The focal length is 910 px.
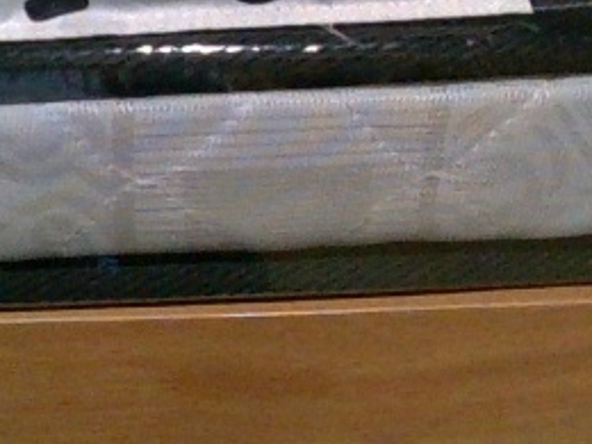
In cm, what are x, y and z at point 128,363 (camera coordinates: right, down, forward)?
(-4.9, 4.0, 26.7)

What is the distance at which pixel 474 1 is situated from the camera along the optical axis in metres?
0.23

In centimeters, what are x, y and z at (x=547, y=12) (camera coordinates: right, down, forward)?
(6.4, -5.3, 23.0)

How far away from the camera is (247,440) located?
0.943ft

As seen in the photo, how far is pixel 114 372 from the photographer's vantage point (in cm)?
26.8

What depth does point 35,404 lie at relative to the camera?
27.1 cm

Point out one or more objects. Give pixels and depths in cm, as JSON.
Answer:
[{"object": "worktop", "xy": [237, 381], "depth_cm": 27.4}]

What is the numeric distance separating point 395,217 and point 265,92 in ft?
0.18

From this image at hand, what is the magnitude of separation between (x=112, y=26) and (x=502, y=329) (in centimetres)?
14.1

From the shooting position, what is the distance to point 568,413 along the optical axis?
0.952 ft

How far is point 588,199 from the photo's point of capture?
26.3 centimetres

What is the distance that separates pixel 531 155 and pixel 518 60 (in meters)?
0.03

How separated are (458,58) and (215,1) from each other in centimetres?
6.3

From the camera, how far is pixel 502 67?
234 millimetres

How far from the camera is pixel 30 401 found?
271 mm
